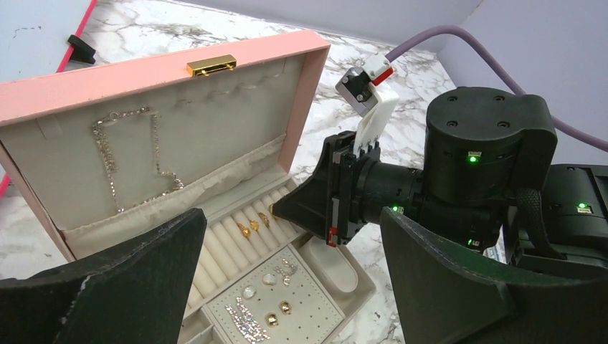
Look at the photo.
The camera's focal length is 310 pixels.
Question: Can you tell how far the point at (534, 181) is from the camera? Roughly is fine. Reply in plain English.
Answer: It's roughly 19 centimeters from the lens.

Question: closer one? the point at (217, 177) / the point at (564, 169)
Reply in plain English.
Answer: the point at (564, 169)

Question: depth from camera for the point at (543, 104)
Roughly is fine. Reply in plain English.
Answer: I'd estimate 18 centimeters.

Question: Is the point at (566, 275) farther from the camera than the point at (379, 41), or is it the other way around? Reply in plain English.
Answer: My answer is the point at (379, 41).

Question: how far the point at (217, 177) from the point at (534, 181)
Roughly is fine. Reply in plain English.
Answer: Approximately 25 centimeters.

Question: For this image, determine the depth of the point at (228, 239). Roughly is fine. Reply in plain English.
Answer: About 32 centimeters.

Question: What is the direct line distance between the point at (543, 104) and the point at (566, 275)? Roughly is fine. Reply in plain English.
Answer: Straight line: 11 centimeters.

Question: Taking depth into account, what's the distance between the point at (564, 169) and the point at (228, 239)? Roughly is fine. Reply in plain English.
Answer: Around 30 centimeters, point to point.

